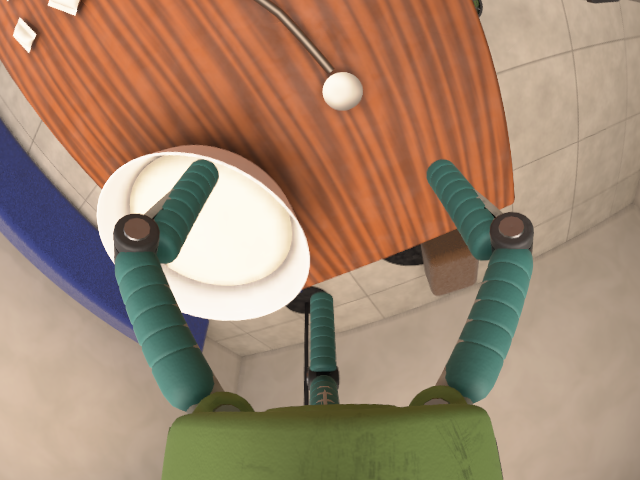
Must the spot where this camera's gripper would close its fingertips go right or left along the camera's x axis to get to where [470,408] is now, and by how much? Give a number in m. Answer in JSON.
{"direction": "right", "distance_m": 0.026}

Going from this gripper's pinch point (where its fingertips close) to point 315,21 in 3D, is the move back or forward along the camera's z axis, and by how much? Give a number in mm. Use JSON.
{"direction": "forward", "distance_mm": 219}

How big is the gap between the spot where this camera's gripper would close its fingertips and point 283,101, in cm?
39.7

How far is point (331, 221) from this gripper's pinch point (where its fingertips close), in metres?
0.503

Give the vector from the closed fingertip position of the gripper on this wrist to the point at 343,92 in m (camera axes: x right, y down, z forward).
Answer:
(0.038, -0.236, 0.287)

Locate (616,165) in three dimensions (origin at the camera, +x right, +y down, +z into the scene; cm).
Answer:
(228.6, -57.4, 120.9)

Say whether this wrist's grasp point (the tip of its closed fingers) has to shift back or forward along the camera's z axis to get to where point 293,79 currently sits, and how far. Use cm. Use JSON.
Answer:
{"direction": "forward", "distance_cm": 28.8}

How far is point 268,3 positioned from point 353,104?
0.734 ft

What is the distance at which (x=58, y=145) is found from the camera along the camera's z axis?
1098 mm

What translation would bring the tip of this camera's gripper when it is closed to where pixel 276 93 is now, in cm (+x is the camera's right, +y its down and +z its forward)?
(-7.7, -24.5, 30.3)

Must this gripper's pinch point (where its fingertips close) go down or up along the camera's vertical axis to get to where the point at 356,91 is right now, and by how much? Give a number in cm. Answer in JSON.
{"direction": "up", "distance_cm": 23.9}

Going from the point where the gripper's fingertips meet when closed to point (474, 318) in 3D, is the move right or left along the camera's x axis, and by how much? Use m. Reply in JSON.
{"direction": "right", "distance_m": 0.037}

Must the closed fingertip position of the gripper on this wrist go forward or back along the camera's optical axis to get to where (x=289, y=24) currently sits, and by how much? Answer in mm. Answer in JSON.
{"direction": "forward", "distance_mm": 210}

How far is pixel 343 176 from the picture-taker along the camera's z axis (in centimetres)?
55.2

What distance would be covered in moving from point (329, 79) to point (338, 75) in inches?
0.64

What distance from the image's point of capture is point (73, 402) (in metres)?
1.090

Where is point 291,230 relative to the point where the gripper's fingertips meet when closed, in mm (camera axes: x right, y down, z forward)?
(-58, -11, 427)

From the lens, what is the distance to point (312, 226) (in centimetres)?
64.0

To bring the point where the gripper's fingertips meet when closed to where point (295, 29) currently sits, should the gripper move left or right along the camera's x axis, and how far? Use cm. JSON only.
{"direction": "left", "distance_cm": 3.9}
